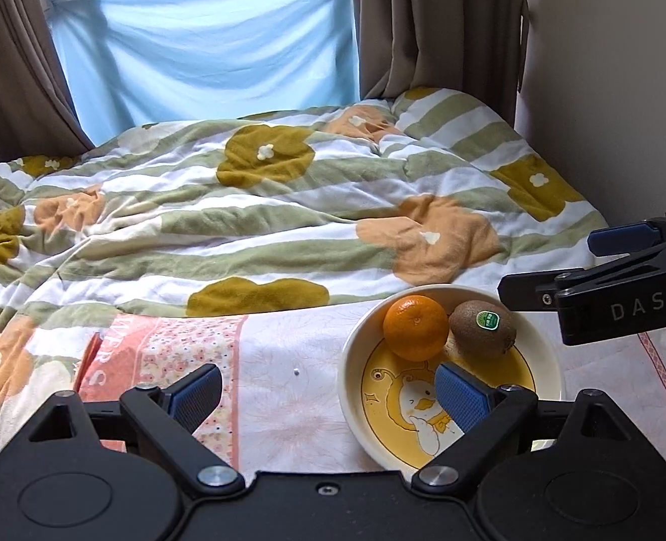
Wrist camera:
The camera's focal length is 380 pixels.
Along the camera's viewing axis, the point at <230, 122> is 40 inches out.
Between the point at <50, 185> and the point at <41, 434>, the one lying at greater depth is the point at <50, 185>.
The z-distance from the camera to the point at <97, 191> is 35 inches.
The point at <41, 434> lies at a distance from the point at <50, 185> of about 49 inches.
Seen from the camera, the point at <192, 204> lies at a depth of 33 inches.
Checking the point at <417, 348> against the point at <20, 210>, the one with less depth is the point at <417, 348>.
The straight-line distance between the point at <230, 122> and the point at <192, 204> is 13 inches.
